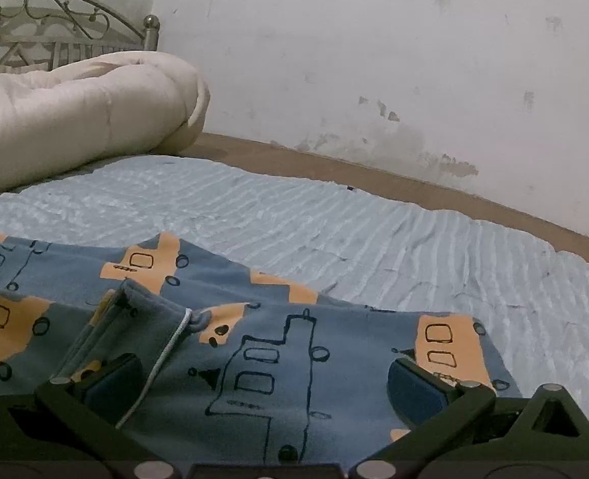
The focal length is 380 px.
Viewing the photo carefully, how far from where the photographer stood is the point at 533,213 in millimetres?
1162

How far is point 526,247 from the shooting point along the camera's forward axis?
1.414 ft

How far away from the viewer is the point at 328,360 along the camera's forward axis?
6.50 inches

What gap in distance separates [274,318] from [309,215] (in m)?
0.27

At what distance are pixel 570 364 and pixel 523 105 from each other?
3.958 ft

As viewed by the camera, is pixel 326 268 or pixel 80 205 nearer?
pixel 326 268

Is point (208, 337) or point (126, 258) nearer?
point (208, 337)

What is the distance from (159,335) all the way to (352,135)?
4.382 ft

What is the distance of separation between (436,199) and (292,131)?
696mm

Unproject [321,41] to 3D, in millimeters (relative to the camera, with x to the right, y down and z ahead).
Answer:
(116, -772, 1335)

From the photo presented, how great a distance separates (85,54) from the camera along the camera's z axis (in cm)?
130.7

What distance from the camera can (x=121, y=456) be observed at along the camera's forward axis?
0.180ft

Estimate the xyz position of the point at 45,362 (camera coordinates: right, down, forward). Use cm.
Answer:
(-10.9, 5.2, 13.5)

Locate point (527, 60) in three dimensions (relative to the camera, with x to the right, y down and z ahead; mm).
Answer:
(822, -641, 1037)

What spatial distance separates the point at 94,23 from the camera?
1294 mm

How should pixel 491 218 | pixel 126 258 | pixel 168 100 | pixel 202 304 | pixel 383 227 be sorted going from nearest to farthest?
pixel 202 304, pixel 126 258, pixel 383 227, pixel 168 100, pixel 491 218

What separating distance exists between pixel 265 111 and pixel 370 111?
0.44 meters

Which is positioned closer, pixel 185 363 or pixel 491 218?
pixel 185 363

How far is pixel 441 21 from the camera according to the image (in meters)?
1.13

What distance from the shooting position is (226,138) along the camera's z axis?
4.880ft

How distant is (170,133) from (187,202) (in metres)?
0.48

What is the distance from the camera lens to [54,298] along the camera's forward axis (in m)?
0.17

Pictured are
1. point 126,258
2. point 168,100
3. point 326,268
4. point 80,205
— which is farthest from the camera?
point 168,100
